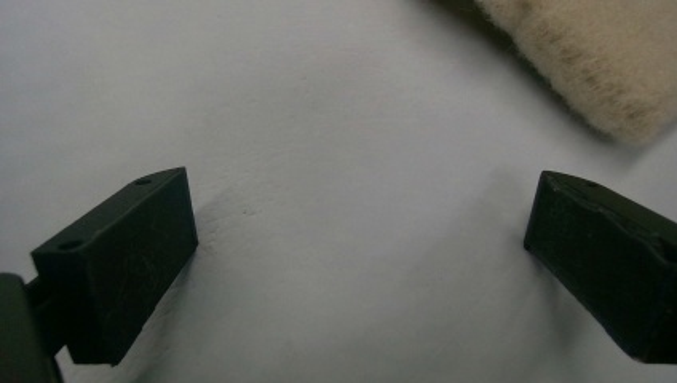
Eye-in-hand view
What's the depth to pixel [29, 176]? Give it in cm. approx. 10.4 cm
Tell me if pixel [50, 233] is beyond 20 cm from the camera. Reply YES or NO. NO
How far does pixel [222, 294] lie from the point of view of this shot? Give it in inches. approx. 3.6 in
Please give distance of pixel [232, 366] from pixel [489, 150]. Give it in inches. approx. 3.9 in
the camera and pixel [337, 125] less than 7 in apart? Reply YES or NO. YES
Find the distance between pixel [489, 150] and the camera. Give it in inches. approx. 4.4 in
